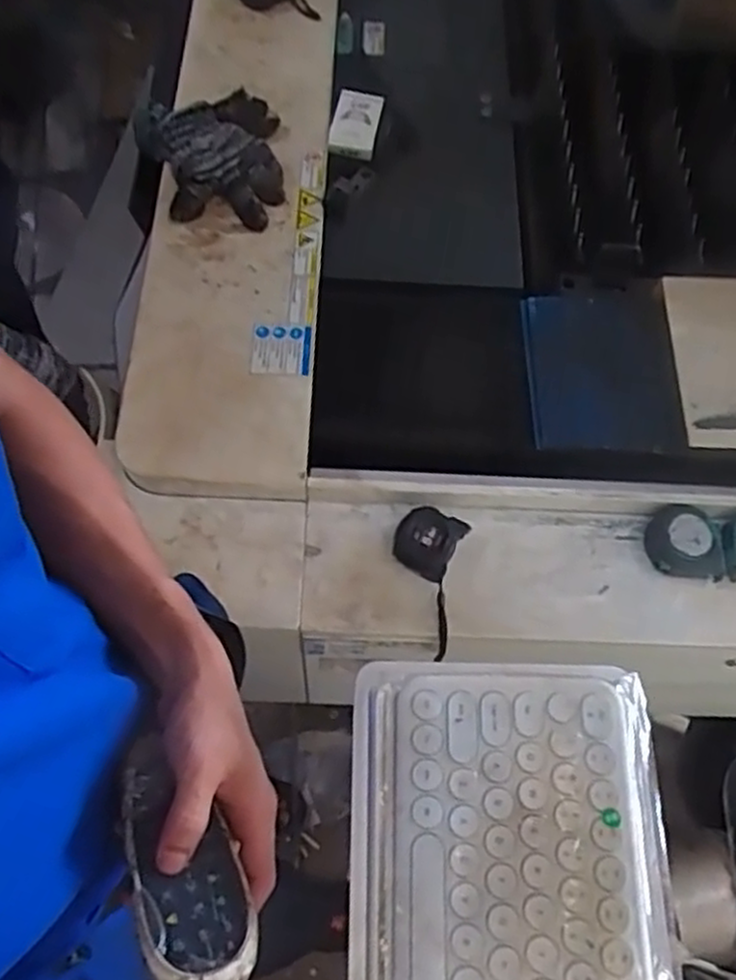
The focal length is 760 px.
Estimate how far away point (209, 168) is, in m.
0.91
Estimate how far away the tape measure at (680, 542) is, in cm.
82.0
